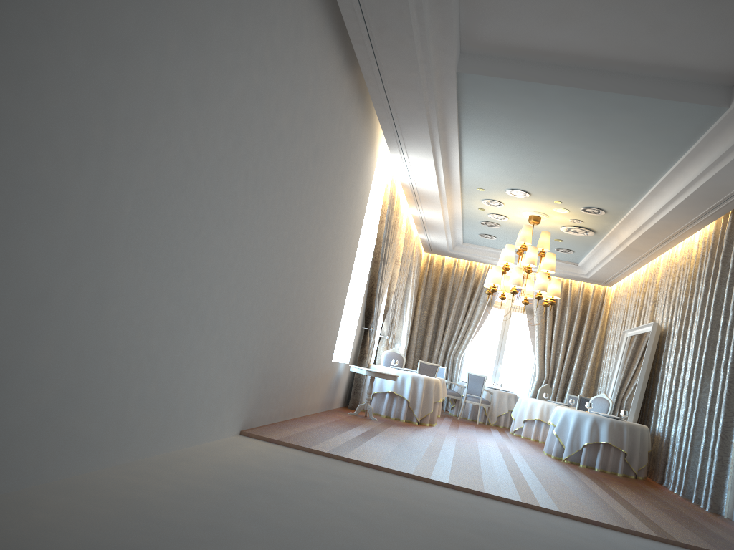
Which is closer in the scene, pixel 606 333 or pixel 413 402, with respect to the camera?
pixel 413 402

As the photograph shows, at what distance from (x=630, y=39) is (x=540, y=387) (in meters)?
11.6

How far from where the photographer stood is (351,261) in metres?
9.57

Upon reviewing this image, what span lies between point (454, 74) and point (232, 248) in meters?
3.58

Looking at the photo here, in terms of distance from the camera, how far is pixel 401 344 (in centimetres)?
1618

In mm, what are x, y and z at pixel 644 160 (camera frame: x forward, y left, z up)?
(8569, -3744, 1541)

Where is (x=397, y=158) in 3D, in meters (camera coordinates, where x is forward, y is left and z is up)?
(9.94, -0.48, 1.82)

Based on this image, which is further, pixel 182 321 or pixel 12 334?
pixel 182 321

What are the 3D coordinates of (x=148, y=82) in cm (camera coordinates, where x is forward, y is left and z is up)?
(354, 122, 107)

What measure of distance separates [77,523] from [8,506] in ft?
1.09

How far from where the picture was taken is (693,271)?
34.1ft

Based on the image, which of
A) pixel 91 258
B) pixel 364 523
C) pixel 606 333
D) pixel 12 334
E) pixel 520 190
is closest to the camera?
pixel 12 334

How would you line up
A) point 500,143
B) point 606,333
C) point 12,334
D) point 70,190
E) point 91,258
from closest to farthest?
point 12,334
point 70,190
point 91,258
point 500,143
point 606,333

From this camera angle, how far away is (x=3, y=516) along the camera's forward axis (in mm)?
2741

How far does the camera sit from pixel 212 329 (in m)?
5.04

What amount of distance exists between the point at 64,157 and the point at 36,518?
164 centimetres

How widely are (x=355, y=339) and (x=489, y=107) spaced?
4.82 m

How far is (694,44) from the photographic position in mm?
6127

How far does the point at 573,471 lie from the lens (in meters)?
9.02

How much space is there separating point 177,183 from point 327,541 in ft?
7.69

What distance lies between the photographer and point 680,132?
749cm

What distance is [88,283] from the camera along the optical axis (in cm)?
336

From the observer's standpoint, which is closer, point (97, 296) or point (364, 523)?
point (97, 296)
